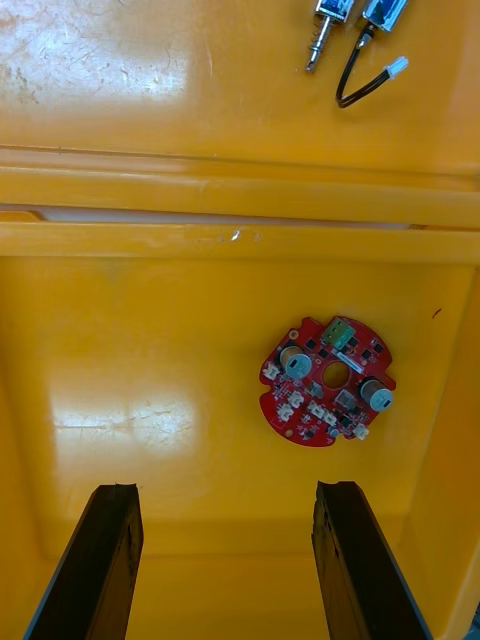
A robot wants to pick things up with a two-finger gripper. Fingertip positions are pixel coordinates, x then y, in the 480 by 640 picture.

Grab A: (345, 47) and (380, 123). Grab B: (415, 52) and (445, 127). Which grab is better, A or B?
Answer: A

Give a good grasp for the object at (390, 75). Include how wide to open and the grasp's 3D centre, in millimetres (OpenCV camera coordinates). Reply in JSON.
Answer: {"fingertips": [[344, 63], [374, 112]], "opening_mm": 27, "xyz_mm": [63, -108, 189]}

